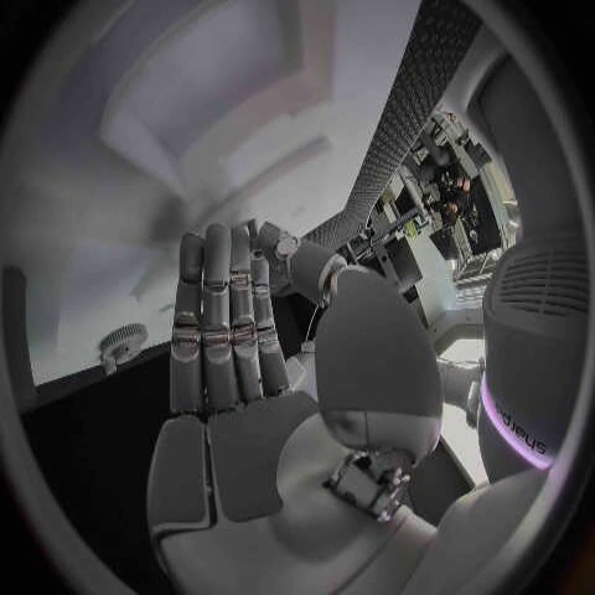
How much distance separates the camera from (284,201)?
0.131 metres

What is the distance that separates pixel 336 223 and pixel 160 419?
547 mm

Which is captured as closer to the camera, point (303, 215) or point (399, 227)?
point (303, 215)

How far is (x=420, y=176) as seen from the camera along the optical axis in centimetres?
175.0

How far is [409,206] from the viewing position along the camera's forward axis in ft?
3.739

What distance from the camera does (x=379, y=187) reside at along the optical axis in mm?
261

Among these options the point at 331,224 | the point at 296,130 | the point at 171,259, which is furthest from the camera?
the point at 331,224

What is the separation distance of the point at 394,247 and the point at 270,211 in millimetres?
1416

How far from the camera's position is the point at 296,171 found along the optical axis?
0.104 metres

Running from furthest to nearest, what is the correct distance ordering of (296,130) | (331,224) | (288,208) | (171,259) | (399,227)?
(399,227), (331,224), (288,208), (171,259), (296,130)

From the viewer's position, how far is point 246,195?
0.098 metres

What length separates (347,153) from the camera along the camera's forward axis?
0.376 ft

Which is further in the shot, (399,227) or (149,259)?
(399,227)

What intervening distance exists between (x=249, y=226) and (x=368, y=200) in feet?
0.895

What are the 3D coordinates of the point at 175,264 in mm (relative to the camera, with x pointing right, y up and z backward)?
(-94, 21, -112)

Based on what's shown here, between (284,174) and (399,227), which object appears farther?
(399,227)

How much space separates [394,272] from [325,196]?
118.5cm

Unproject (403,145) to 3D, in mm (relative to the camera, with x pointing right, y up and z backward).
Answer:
(141, 156, -153)

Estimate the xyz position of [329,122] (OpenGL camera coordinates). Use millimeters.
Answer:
(21, 83, -77)

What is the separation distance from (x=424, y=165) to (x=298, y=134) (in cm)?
283.5

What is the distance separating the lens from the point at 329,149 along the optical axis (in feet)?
0.322

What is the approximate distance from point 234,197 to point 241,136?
0.131ft

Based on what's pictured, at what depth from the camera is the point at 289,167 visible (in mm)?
96
